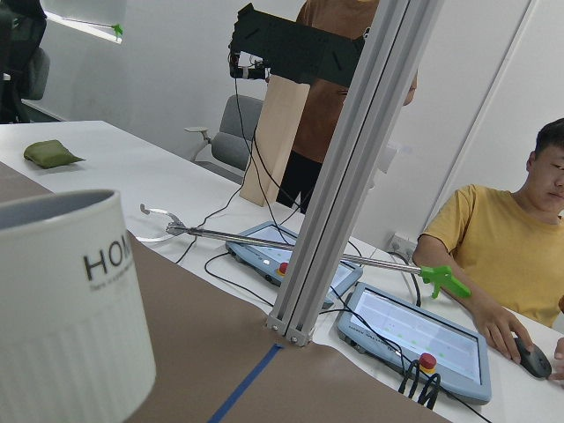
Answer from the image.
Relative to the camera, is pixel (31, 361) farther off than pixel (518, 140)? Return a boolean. False
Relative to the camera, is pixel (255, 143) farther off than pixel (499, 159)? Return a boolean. False
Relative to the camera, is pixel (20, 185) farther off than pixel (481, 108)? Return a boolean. False
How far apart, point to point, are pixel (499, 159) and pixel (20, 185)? 7 ft.
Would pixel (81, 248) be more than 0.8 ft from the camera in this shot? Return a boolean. False
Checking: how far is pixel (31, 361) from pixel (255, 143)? 4 ft.
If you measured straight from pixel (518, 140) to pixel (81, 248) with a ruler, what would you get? 8 ft.
